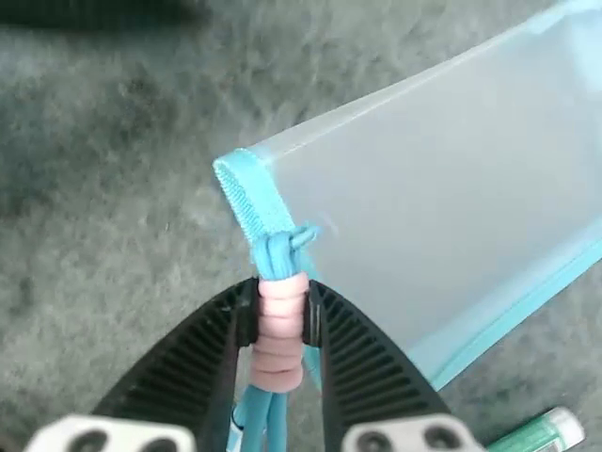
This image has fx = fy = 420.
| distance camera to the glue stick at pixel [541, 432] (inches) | 9.3 |
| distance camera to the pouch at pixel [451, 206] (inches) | 9.0 |
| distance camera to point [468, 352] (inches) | 9.3 |
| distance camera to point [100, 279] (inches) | 8.0 |
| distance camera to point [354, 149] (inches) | 8.6 |
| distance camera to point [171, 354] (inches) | 3.7 |
